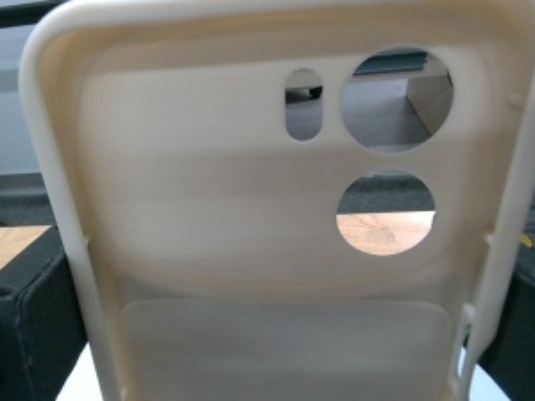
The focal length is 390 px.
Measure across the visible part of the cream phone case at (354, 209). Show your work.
Actual size ≈ 7.9 cm
Edge pixels: (54, 209), (526, 209)
Apparent size = 526 - 54 = 472 px
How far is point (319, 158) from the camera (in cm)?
6.7
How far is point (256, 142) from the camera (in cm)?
6.6
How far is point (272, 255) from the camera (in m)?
0.08
